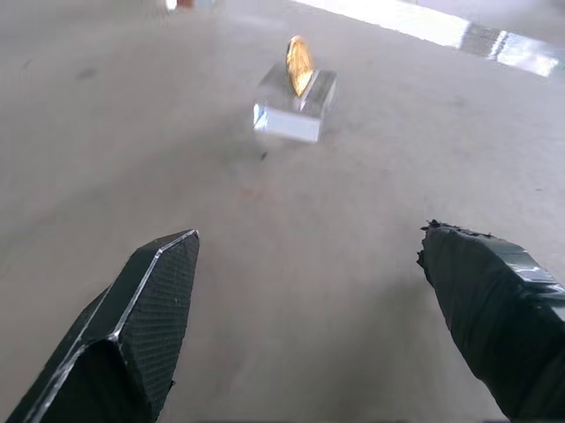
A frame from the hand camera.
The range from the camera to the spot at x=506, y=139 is 6.4 inches.
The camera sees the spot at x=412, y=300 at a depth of 3.9 inches.
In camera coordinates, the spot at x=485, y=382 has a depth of 2.8 inches.
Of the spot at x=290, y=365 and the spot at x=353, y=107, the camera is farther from the spot at x=353, y=107.
